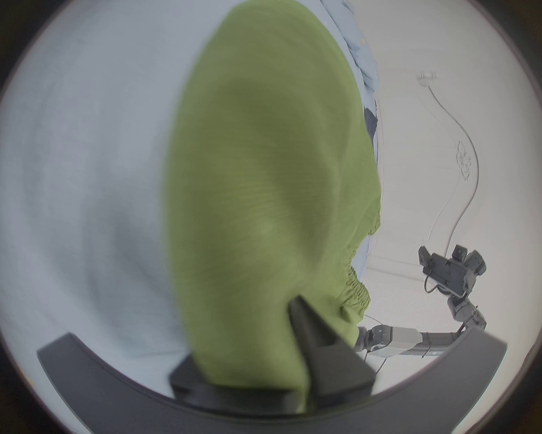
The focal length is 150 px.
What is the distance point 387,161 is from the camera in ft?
2.26

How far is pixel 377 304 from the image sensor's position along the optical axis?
2.085ft

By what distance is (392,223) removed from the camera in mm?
660

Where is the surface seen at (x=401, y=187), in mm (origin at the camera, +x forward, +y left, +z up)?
(634, -725, 163)

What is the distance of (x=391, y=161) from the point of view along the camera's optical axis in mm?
670

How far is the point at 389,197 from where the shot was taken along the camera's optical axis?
2.230 ft

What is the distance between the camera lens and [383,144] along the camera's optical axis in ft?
2.30

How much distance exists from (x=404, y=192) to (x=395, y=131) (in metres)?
0.39

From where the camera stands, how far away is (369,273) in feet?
2.31

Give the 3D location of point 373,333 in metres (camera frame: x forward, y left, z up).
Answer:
(0.306, -0.304, -0.347)

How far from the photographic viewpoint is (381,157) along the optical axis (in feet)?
2.33

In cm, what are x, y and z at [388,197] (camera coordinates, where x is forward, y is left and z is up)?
(68.1, -66.2, 11.2)

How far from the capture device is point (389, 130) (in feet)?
2.19

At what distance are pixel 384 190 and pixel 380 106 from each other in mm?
607
